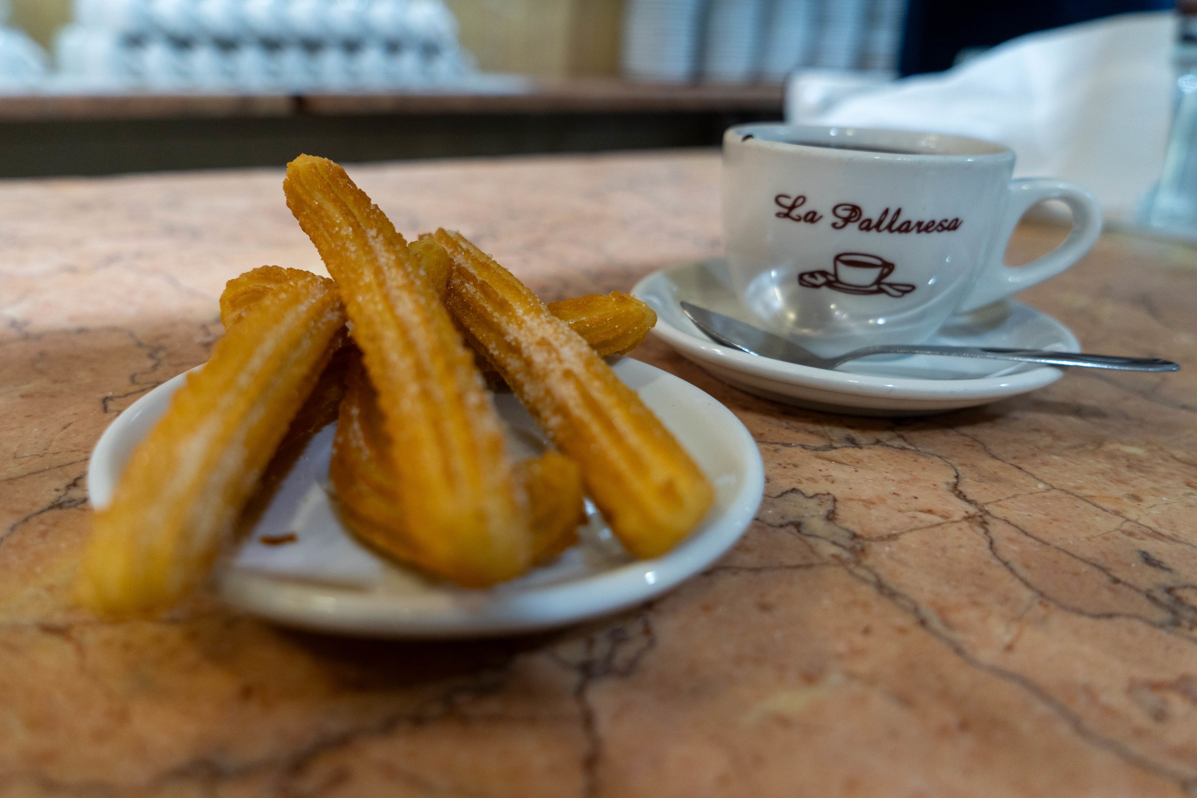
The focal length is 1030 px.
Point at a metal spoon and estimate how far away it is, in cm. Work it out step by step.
Position in the image: (800, 356)
Edges: (692, 320), (1177, 370)
Span in the image = √((1177 − 692)² + (370 − 320)²) = 488 px
True span ≈ 14.1 cm
Depth = focal length × true span ÷ span in the image = 1030 × 14.1 ÷ 488 = 29.8 cm
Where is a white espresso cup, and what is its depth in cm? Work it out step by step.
Position in the image: (878, 231)
Edges: (723, 224), (1100, 231)
Span in the image = √((1100 − 723)² + (231 − 224)²) = 377 px
True span ≈ 11.1 cm
Depth = focal length × true span ÷ span in the image = 1030 × 11.1 ÷ 377 = 30.3 cm
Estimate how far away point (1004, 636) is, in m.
0.207
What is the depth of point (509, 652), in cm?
19.7
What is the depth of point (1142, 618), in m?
0.214
